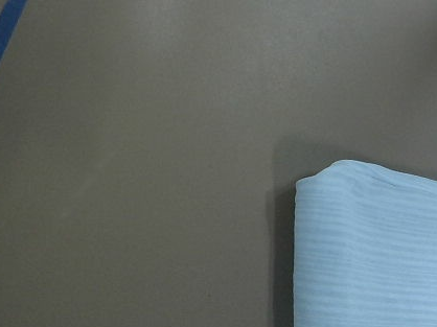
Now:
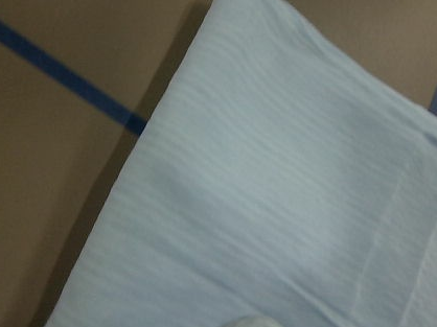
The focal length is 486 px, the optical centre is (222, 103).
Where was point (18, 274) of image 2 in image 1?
out of view
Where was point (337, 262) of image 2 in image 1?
out of view
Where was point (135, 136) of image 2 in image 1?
out of view
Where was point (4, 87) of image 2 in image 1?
out of view
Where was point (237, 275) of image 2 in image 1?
out of view
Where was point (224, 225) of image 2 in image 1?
out of view
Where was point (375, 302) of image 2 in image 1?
out of view
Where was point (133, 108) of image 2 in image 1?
out of view
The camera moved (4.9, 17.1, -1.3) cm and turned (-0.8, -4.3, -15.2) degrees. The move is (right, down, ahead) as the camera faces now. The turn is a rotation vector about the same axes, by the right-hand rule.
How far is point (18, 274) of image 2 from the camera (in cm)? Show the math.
Same point in image 1: out of view, so can't triangulate
Depth ≈ 25.1 cm
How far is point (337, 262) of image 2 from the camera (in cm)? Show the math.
Same point in image 1: out of view, so can't triangulate
Depth ≈ 32.0 cm
